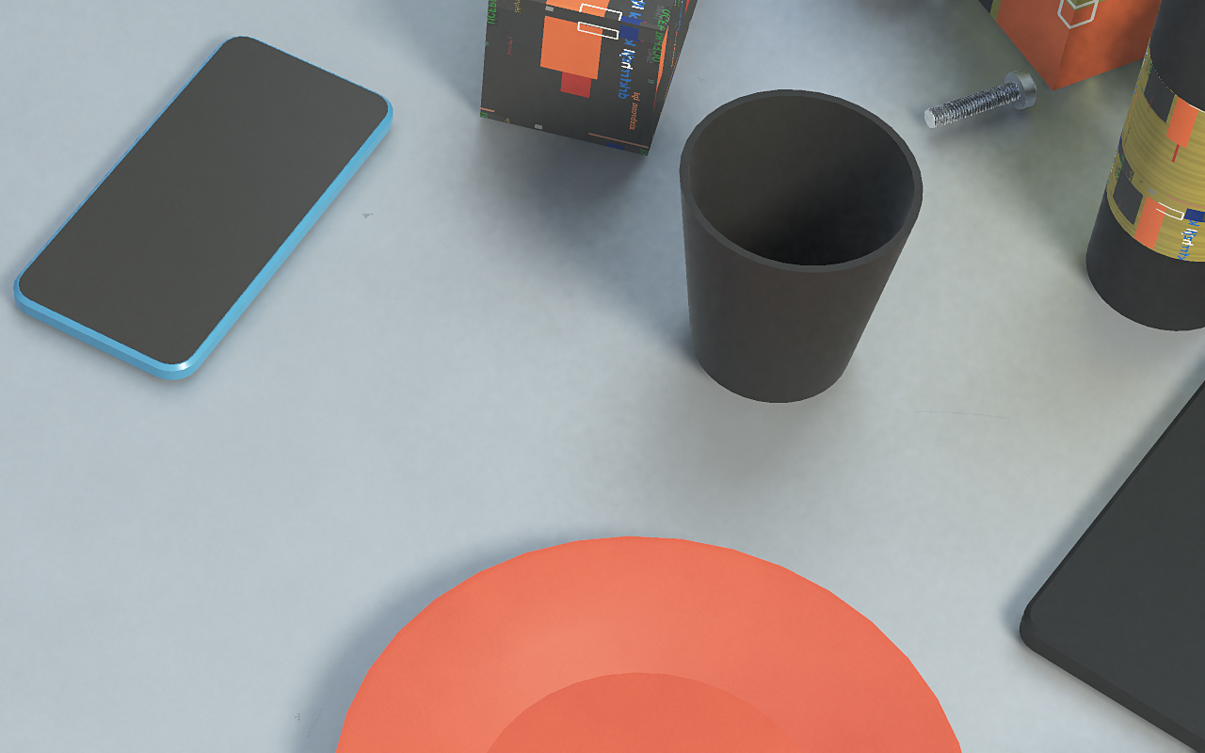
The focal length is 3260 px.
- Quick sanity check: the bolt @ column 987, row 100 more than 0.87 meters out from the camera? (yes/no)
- Yes
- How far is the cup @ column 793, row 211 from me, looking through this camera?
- 1.188 meters
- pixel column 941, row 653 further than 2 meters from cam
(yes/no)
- No
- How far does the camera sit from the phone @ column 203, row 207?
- 1.204 meters
